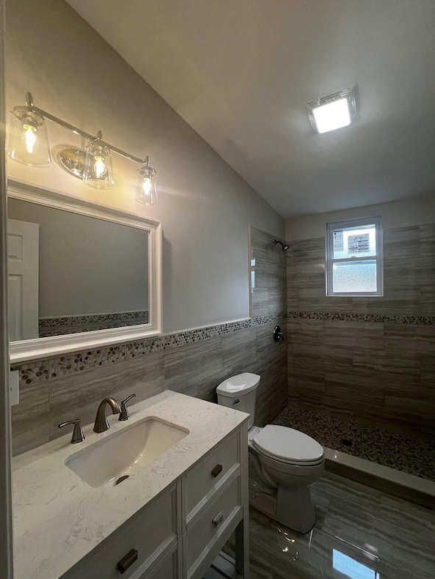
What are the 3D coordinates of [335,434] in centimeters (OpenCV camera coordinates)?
(117, 144, 229)

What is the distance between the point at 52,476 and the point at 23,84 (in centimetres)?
132

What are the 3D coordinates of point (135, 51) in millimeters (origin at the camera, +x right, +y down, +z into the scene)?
(-385, -1122, 1165)

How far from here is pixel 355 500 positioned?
5.26 feet

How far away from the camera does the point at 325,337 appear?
2.76 m

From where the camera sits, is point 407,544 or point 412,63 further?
point 407,544

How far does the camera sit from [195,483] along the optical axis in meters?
0.83

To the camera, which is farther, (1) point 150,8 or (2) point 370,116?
(2) point 370,116

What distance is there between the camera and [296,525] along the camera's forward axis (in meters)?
1.40

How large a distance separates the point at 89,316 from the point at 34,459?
0.52 metres

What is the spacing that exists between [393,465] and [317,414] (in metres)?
0.92

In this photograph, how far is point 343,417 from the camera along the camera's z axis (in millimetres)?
2605

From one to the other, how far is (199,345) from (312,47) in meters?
1.61

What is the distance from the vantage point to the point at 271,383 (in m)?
2.50

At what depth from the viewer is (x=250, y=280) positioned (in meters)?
2.17

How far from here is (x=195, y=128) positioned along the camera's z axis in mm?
1608

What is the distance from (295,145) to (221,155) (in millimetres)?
545

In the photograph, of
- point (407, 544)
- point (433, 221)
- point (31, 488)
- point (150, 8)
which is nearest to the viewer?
point (31, 488)

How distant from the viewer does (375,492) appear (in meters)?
1.66

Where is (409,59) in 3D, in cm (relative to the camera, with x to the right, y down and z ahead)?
(85, -101, 105)

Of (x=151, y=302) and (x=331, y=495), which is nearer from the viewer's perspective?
(x=151, y=302)

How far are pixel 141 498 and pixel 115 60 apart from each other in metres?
1.77

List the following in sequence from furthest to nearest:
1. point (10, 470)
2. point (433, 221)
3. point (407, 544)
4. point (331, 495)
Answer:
point (433, 221), point (331, 495), point (407, 544), point (10, 470)
